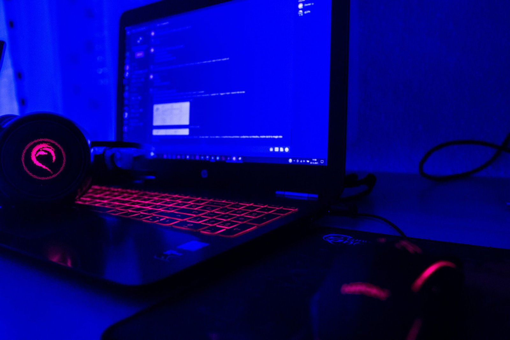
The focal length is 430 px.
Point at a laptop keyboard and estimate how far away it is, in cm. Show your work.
Location: (185, 210)
Opposite edges: (79, 199), (295, 211)
Apparent size = √((295 − 79)² + (211 − 199)²) = 216 px
Real size ≈ 23.0 cm
Distance = focal length × real size / apparent size = 430 × 23.0 / 216 = 45.8 cm
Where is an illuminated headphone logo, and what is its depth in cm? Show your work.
Location: (43, 159)
Opposite edges: (21, 158), (65, 159)
Apparent size = √((65 − 21)² + (159 − 158)²) = 44 px
Real size ≈ 4.7 cm
Distance = focal length × real size / apparent size = 430 × 4.7 / 44 = 45.9 cm
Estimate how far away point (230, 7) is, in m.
0.599
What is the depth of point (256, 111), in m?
0.567
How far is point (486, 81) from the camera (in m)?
0.677
